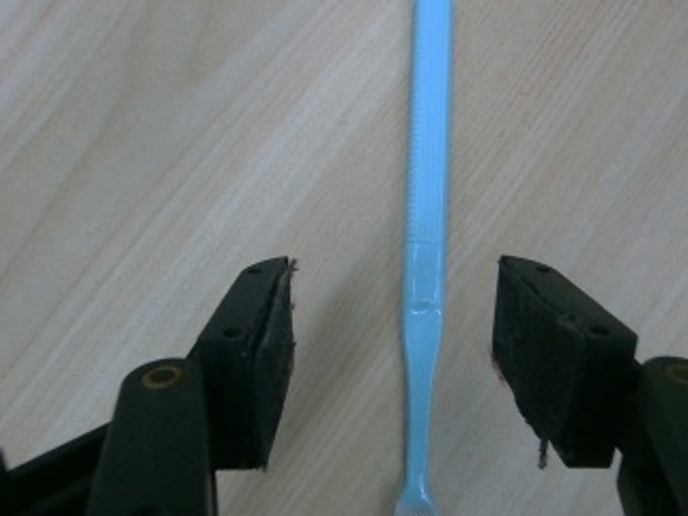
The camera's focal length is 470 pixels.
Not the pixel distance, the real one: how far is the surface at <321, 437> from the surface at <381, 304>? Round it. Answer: 4 cm.
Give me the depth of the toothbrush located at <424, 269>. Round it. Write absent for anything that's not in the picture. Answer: 14 cm.
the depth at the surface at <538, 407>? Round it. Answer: 8 cm.
